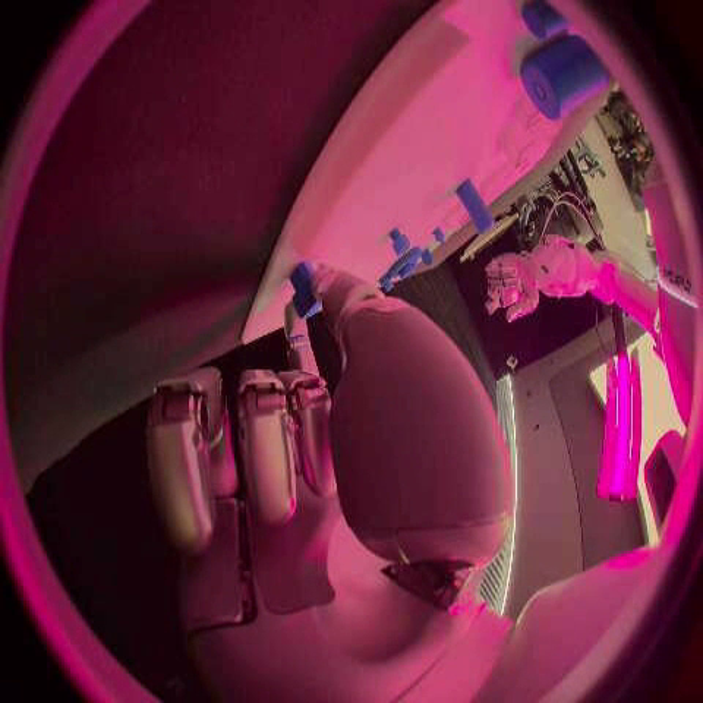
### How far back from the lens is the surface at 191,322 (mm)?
105

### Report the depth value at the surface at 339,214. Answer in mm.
85

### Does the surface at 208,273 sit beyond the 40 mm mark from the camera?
Yes.

